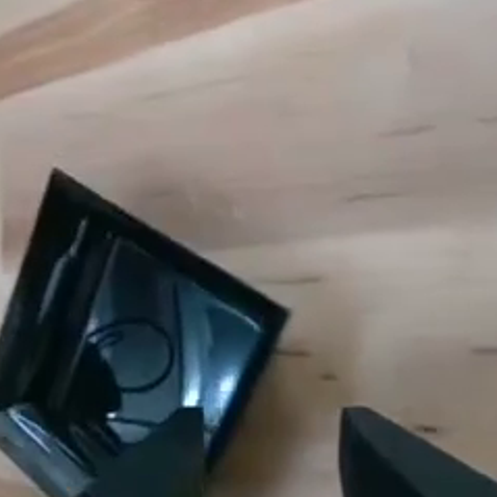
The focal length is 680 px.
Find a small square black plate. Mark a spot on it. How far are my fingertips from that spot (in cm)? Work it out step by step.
Where the fingertips would meet: pixel (281, 433), depth ≈ 10.9 cm
Small square black plate: pixel (136, 337), depth ≈ 12.6 cm
Ahead = object depth − fingertip depth = 12.6 − 10.9 = 1.7 cm
Right of the fingertips ≈ -2.5 cm
Down from the fingertips ≈ -1.5 cm
Total distance = √(ahead² + right² + down²) = √(1.7² + (-2.5)² + (-1.5)²) = 3.4 cm
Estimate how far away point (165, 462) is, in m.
0.083
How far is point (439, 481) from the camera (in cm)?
7.7
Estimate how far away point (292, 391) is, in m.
0.125
